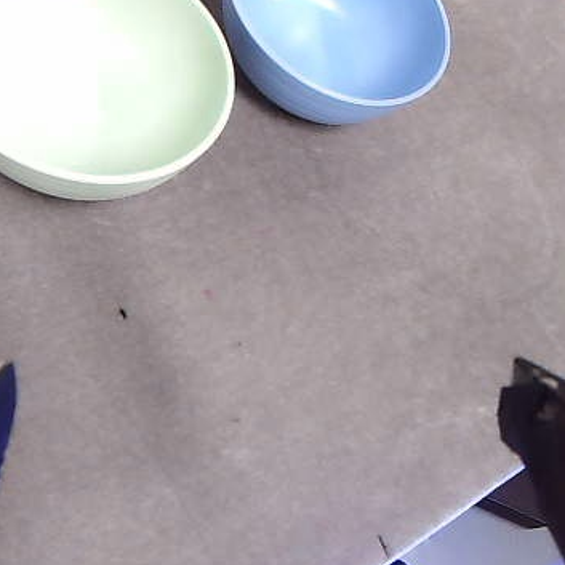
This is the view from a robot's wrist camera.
Operator: Measured only along the gripper's pointing direction, how far away from the fingertips is the blue bowl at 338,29?
[A] 71 centimeters
[B] 36 centimeters
Robot: B
Operator: Relative to the gripper's current aim, how far over and up or down is the blue bowl?
[A] 5 centimeters right, then 4 centimeters up
[B] 5 centimeters right, then 4 centimeters down
[C] 5 centimeters left, then 4 centimeters down
[D] 5 centimeters left, then 4 centimeters up
Robot: A
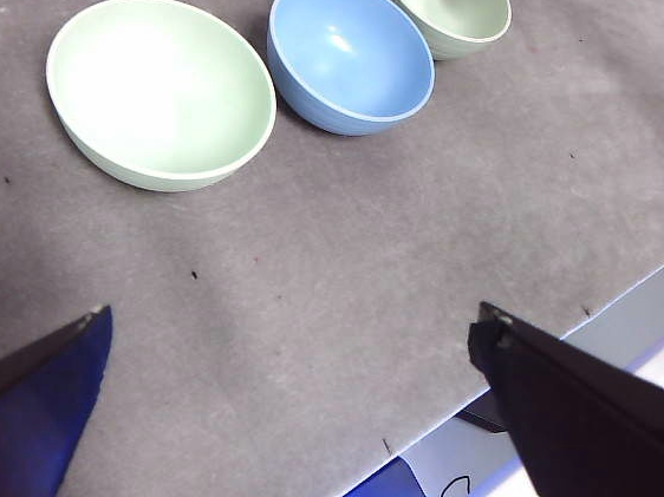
Operator: Measured only along the gripper's pointing direction, how far away from the fingertips is the top green bowl at 163,96?
[A] 45 centimeters
[B] 16 centimeters
[C] 74 centimeters
[D] 27 centimeters
Robot: D
Operator: Relative to the gripper's current aim, how far over and up or down is the blue bowl at 350,63?
[A] 5 centimeters right, then 3 centimeters up
[B] 5 centimeters left, then 3 centimeters up
[C] 5 centimeters left, then 3 centimeters down
[D] 5 centimeters right, then 3 centimeters down
Robot: A
